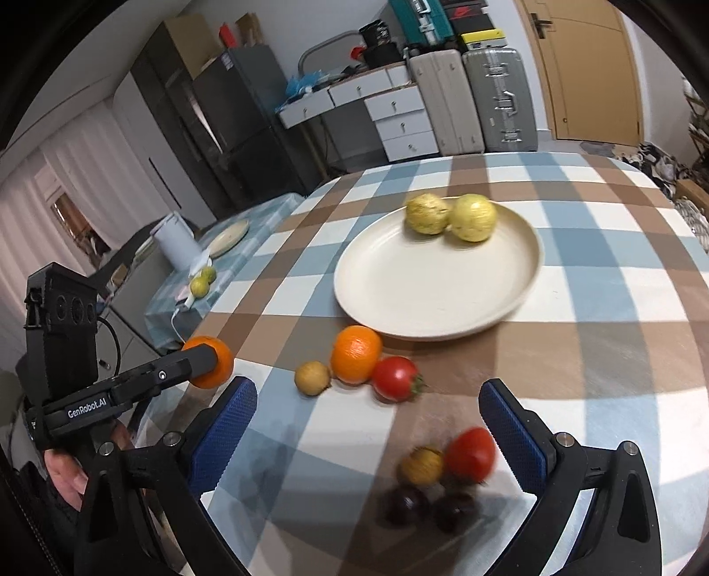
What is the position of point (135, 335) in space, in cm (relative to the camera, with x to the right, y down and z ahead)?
(-105.8, 13.0, 90.4)

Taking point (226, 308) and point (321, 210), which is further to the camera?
point (321, 210)

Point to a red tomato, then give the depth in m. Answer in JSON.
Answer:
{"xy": [395, 378], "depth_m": 0.171}

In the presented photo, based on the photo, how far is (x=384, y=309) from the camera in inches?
9.56

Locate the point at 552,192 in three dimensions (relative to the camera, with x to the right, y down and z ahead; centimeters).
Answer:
(24.9, -15.3, 27.9)

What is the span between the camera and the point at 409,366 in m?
0.174

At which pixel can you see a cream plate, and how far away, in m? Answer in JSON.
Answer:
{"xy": [426, 288], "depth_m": 0.243}

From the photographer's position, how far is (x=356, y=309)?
0.774ft

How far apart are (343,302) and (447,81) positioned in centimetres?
160.0

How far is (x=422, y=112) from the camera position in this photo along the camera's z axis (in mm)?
1303

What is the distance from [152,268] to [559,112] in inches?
108.29

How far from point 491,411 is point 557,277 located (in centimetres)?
16.9

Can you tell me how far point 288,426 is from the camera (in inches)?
7.80

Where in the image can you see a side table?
(248, 222)

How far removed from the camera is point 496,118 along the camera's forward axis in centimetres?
115.8

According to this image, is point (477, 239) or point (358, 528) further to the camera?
point (477, 239)

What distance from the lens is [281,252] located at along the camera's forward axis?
0.415 metres

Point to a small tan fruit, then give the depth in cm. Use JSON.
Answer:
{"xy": [313, 378], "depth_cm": 19.5}

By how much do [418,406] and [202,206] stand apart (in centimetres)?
323.7

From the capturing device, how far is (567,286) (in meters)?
0.187

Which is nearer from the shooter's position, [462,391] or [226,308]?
[462,391]
